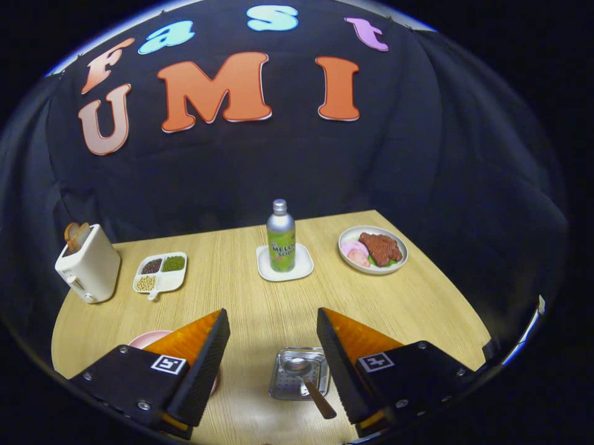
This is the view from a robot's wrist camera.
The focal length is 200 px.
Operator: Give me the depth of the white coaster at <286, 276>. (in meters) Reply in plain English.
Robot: The estimated depth of the white coaster at <286, 276> from the camera is 0.466m.
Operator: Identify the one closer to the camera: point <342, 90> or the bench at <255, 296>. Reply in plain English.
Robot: Looking at point <342, 90> and the bench at <255, 296>, the camera sits closer to the bench at <255, 296>.
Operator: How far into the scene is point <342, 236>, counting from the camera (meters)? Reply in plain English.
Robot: Looking through the camera, point <342, 236> is about 0.576m away.
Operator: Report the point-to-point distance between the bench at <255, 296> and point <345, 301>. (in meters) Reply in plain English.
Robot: The segment joining the bench at <255, 296> and point <345, 301> has a length of 0.197m.
